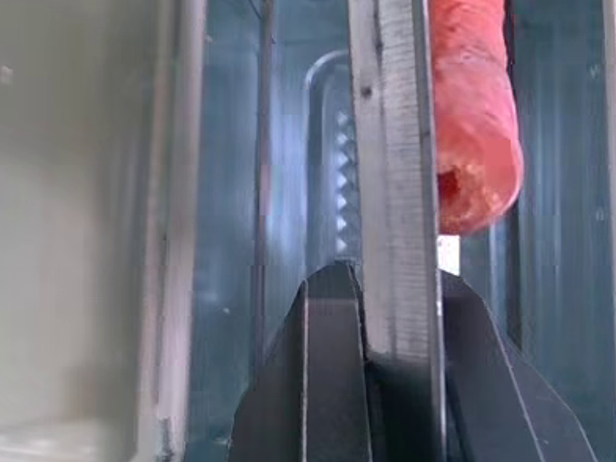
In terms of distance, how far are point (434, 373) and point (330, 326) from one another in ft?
0.047

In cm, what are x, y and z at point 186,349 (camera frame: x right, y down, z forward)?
(-4.0, 3.9, 20.0)

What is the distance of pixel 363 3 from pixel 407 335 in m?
0.035

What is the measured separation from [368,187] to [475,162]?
0.027 meters

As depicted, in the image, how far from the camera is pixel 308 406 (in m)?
0.062

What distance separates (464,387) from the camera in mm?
64

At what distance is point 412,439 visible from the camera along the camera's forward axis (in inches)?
2.43

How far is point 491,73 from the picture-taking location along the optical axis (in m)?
0.099

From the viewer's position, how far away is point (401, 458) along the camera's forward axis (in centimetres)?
6.2

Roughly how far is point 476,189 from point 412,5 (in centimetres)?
3.2

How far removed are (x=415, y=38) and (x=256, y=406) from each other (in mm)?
40

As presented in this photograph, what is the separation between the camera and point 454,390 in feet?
0.208

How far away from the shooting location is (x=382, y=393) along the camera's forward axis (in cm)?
6.5

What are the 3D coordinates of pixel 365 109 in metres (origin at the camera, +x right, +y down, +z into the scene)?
(0.006, -0.013, 0.065)

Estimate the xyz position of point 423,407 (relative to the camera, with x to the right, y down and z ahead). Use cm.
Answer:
(1.1, 1.8, 6.2)

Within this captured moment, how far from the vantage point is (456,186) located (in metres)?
0.085

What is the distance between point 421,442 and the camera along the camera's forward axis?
6.1cm
